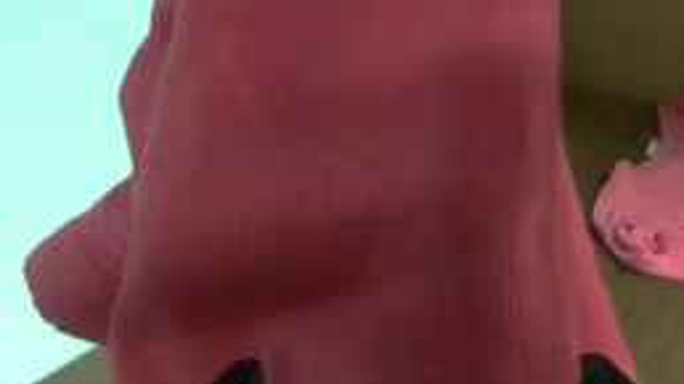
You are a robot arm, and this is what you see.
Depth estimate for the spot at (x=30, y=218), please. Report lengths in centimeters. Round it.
59

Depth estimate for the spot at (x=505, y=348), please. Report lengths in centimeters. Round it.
9

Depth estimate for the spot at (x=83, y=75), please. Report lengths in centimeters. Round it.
58

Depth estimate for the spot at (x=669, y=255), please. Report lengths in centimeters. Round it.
69

